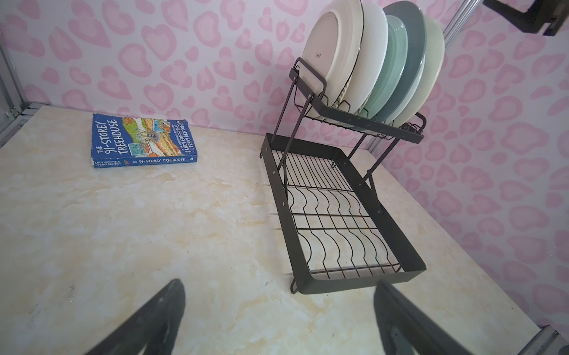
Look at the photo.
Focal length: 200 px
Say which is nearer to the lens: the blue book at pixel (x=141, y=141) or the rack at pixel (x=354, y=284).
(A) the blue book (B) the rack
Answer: B
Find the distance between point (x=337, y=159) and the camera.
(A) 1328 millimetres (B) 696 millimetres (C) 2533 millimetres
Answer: B
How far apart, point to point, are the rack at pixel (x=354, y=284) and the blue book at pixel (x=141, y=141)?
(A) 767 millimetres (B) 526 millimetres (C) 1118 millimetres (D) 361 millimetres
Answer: B
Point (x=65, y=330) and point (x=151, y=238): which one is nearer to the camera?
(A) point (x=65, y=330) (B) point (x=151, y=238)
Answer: A
